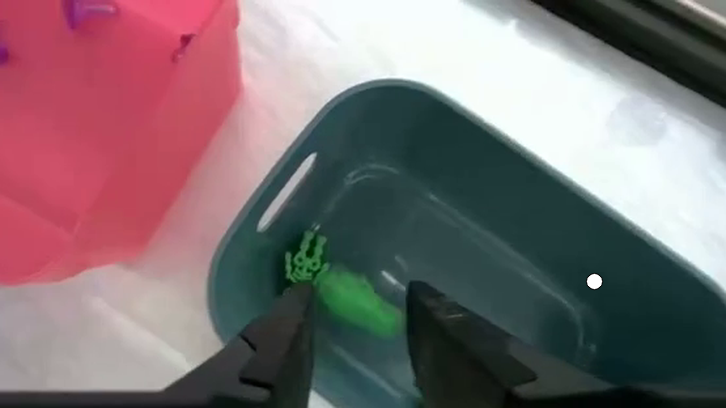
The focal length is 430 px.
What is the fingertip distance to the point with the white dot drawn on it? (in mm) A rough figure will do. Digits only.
102
